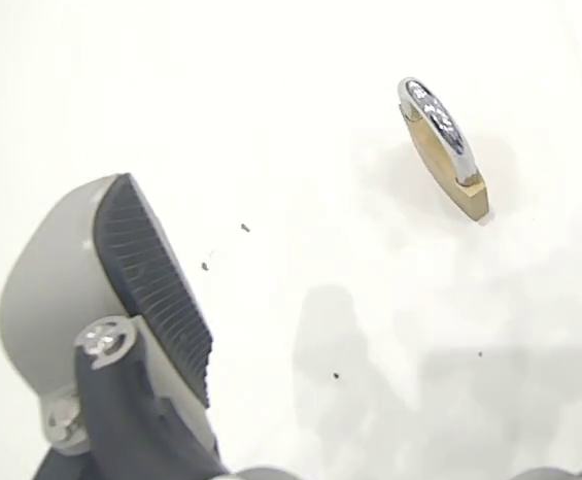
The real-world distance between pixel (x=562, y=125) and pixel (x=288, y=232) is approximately 12.4 centimetres.
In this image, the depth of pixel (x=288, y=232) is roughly 21.8 centimetres.
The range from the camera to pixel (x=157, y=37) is 27.2 centimetres.
